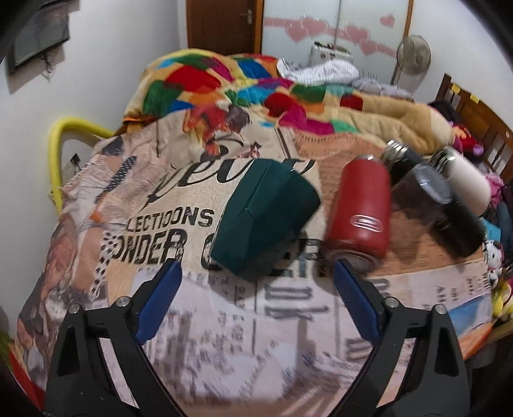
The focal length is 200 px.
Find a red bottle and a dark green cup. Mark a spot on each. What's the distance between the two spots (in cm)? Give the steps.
Red bottle: pixel (359, 212), depth: about 14.4 cm
Dark green cup: pixel (264, 213), depth: about 13.7 cm
Offset across the image: about 7.7 cm
Depth offset = 14.4 - 13.7 = 0.7 cm
Total distance = sqrt(offset across the image^2 + depth offset^2) = sqrt(7.7^2 + 0.7^2) = 7.7 cm
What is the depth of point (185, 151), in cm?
40.1
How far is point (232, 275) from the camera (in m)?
0.172
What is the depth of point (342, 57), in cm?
118.3
